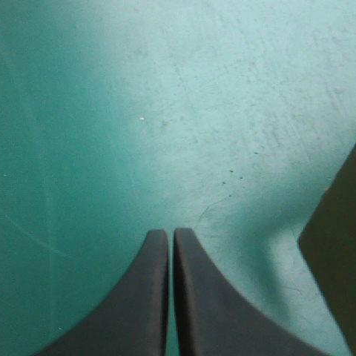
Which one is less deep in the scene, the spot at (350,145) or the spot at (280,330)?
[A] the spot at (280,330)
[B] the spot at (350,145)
A
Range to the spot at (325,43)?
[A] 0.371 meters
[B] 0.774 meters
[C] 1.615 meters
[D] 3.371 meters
A
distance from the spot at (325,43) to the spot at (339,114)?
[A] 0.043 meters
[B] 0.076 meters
B
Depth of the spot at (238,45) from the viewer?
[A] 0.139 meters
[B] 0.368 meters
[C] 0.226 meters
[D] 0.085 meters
B
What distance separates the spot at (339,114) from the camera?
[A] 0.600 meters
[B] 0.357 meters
B
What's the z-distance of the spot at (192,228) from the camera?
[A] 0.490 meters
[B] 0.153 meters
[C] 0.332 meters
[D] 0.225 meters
C
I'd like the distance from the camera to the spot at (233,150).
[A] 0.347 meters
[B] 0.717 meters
A
